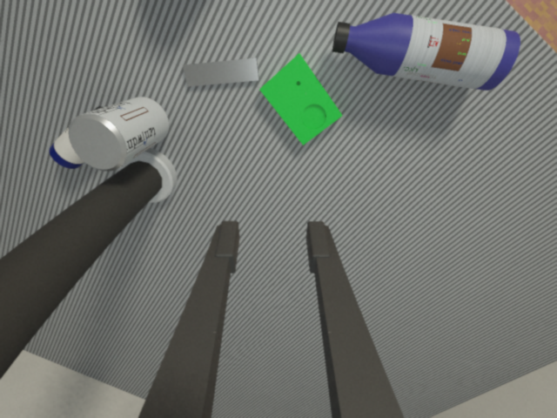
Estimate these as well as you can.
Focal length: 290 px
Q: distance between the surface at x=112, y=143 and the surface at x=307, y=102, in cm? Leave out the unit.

24

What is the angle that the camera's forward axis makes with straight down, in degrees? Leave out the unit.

30

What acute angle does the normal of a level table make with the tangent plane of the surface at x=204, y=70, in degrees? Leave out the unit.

90

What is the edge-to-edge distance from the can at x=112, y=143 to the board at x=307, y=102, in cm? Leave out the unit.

14

